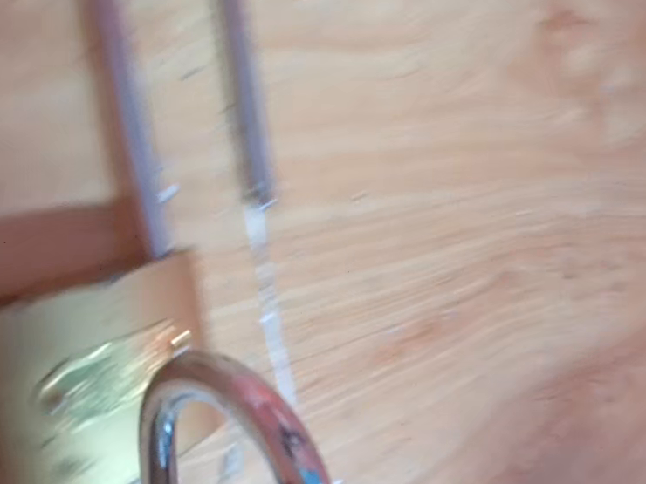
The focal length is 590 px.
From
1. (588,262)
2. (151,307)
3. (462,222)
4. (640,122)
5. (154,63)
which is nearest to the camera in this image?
(151,307)

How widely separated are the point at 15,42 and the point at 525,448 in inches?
11.09

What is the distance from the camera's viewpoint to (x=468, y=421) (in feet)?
0.871

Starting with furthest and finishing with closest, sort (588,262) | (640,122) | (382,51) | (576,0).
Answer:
(640,122), (588,262), (576,0), (382,51)

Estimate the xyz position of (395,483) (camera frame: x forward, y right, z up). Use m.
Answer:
(0.226, 0.026, -0.086)

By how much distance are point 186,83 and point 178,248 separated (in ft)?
0.131

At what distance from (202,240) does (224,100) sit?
0.036 m

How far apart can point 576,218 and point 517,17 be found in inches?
4.15

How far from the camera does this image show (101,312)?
117 millimetres

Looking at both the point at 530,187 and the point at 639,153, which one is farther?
the point at 639,153

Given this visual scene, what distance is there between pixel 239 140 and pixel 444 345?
0.416 ft

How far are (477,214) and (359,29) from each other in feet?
0.309

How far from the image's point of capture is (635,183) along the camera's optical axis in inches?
15.65

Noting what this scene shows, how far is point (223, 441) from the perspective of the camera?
16.4 centimetres

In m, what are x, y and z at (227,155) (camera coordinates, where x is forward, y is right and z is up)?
(0.165, -0.028, 0.022)

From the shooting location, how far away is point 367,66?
0.690 ft

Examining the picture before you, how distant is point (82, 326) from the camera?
114 millimetres

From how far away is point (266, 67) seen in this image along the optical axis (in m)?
0.176

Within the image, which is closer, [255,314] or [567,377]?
[255,314]

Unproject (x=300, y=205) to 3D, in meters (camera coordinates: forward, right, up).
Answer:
(0.187, -0.008, 0.010)

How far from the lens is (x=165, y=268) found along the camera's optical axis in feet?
0.429

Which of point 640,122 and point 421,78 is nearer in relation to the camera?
point 421,78

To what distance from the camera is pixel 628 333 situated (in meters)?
0.401
